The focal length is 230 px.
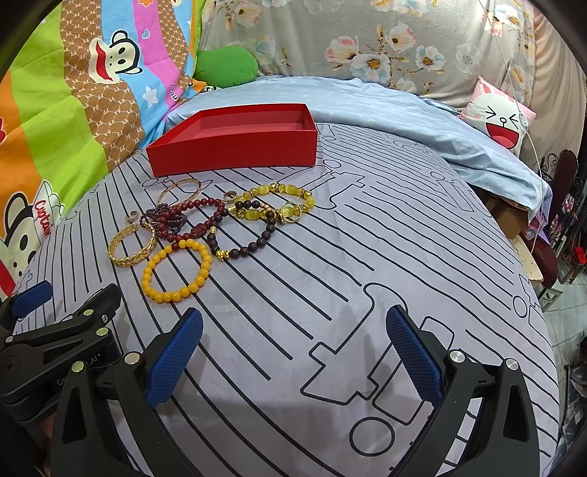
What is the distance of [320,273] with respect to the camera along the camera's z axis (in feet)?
0.55

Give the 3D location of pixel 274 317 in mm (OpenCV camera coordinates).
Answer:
(-13, 46, 143)

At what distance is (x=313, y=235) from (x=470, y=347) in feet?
0.53

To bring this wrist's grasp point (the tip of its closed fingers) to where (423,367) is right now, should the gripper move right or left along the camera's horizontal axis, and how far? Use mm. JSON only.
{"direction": "right", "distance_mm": 49}

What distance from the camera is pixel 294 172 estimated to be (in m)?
0.28

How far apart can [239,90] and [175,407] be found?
95.2 cm

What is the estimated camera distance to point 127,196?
25.2 cm

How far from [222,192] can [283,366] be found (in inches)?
7.81

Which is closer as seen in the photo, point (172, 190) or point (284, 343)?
point (284, 343)

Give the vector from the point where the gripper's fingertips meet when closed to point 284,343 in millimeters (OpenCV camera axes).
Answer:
(-7, 22, 1)

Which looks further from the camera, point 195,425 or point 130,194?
point 130,194

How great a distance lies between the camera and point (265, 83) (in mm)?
889

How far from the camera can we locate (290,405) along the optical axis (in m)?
0.10

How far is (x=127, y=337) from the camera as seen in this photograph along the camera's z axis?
0.12m

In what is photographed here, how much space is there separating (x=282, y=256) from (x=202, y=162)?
191 mm

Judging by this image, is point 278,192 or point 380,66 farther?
point 380,66

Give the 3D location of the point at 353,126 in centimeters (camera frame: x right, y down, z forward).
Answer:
(13.6, -27.6, 45.7)

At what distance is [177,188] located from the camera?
0.845ft

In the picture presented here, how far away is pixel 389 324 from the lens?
0.375 feet

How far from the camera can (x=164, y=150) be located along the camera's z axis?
25.3cm

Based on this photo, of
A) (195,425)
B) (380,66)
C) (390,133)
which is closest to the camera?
(195,425)

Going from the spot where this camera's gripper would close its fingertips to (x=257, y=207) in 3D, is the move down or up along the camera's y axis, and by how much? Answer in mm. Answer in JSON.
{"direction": "up", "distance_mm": 73}

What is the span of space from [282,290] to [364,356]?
0.07 m

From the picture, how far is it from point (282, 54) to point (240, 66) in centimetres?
24.2

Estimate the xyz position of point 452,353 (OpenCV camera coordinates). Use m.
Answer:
(0.059, 0.040, 0.063)

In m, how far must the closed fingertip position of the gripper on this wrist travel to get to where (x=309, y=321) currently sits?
0.02

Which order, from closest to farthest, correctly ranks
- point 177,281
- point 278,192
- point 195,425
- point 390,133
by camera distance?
point 195,425
point 177,281
point 278,192
point 390,133
